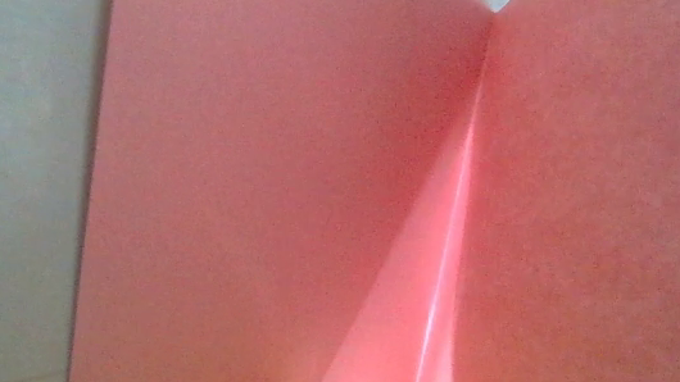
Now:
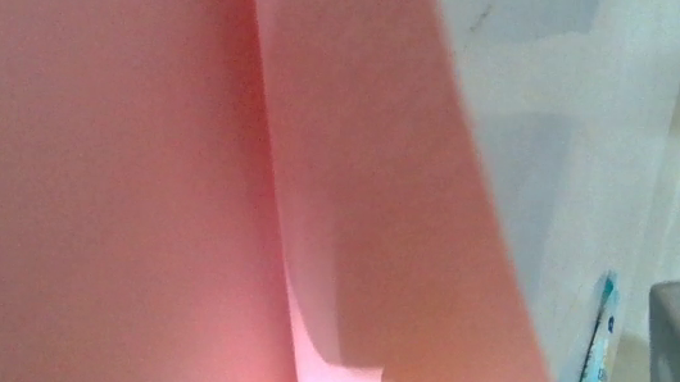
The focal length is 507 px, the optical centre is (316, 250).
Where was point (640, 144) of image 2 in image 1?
hidden
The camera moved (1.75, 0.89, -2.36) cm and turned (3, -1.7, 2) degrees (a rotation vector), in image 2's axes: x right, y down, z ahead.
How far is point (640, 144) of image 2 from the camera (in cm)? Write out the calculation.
Match in image 1: hidden, so can't triangulate
Estimated depth ≈ 45.3 cm
